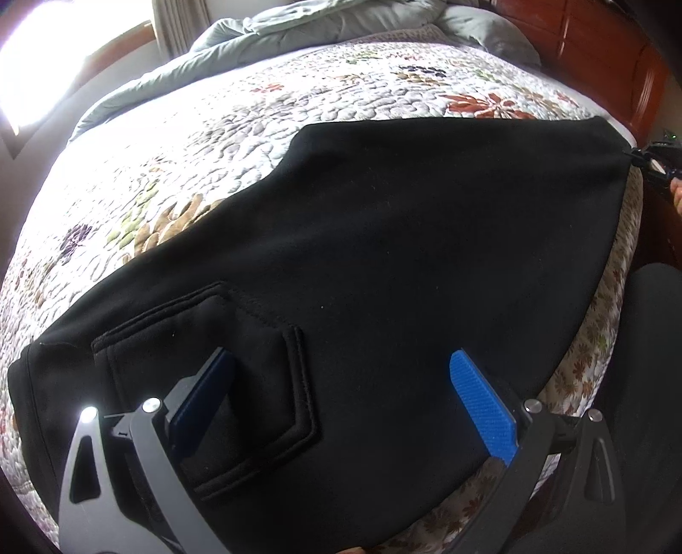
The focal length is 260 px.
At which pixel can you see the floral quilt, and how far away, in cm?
[212, 149], 23.4 cm

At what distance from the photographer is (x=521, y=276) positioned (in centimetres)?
12.1

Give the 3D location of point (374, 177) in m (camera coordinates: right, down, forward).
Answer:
(0.020, -0.067, 0.161)

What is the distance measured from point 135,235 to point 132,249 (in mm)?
18

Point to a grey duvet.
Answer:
(320,21)

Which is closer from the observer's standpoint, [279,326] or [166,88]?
[279,326]

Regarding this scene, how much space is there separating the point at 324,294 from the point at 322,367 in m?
0.03

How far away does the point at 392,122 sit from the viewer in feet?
0.59

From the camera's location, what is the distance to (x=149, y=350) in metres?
0.10

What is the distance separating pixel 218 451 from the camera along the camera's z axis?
0.274ft

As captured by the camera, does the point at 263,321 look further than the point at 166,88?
No

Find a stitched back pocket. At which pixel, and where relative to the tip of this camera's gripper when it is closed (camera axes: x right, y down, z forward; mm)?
(255,341), offset (-38, -8, -21)

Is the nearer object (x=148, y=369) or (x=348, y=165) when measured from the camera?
(x=148, y=369)

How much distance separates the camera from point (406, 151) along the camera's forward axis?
171 millimetres

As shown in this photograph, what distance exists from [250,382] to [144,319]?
0.233 feet

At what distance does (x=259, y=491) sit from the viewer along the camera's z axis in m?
0.08

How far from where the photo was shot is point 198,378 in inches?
3.15

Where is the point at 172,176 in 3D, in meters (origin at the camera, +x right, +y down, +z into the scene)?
(-0.182, -0.111, 0.220)

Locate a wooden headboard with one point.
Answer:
(597, 43)

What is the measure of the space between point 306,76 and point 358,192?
0.39 metres

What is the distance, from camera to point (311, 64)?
43.2 centimetres
